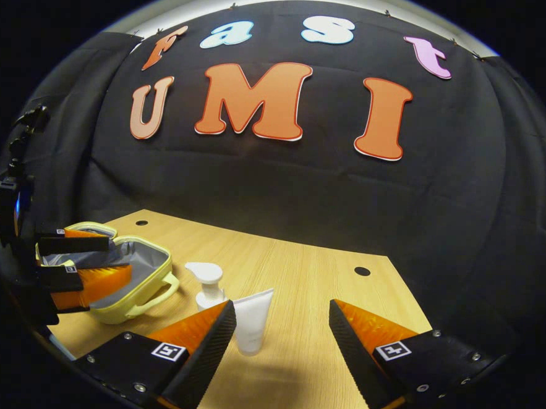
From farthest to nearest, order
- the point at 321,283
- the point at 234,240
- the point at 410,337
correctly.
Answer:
1. the point at 234,240
2. the point at 321,283
3. the point at 410,337

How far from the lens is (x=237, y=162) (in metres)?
0.63

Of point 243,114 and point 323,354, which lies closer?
point 323,354

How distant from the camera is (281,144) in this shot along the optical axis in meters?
0.57

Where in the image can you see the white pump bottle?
[209, 285]

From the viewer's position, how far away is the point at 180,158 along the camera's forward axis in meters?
0.67

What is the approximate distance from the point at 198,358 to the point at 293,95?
628 millimetres

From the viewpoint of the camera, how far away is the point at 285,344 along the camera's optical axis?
27.3cm

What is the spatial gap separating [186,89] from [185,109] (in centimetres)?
8.7

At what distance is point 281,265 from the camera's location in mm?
537

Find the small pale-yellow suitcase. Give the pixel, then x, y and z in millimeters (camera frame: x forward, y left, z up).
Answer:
(141, 290), at (288, 247, -171)

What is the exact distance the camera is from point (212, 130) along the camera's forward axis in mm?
598

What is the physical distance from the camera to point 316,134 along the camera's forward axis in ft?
1.77

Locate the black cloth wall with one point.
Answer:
[284, 192]

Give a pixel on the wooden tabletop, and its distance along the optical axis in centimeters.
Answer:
[303, 278], 48.5 centimeters

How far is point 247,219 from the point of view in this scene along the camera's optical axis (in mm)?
703

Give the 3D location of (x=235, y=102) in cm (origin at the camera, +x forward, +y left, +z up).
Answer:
(54.7, 11.4, 35.9)

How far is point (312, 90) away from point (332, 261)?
583mm

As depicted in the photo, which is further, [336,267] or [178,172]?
[178,172]

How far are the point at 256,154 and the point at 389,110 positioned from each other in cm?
42.7

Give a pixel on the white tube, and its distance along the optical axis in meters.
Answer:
(251, 322), 0.213 meters

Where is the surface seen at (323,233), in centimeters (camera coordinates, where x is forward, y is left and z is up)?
(66.1, -16.8, -10.6)
